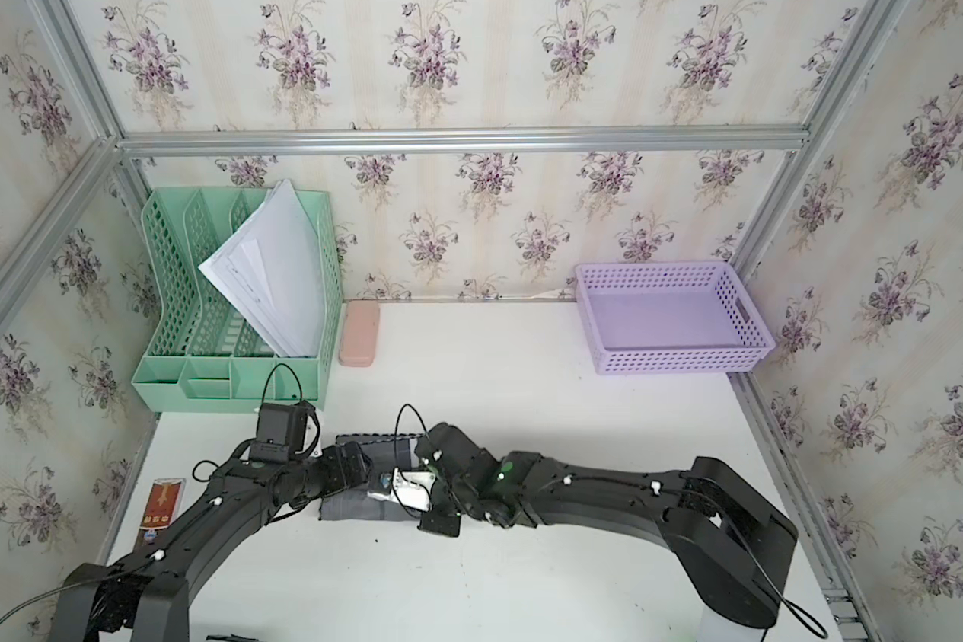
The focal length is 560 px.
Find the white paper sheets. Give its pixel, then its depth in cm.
(271, 267), 96.6 cm
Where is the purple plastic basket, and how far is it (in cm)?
(690, 314), 119.8 cm
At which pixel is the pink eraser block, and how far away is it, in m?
(359, 327), 1.181 m
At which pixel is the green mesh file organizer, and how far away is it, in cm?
(204, 353), 109.1 cm
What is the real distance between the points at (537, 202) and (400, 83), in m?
0.349
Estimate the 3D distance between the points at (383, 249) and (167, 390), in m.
0.503
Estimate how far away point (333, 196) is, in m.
1.080
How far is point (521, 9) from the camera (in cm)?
84.4
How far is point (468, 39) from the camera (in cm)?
87.5
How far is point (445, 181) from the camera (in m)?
1.062
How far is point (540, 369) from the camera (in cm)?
111.4
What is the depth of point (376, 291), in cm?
125.6
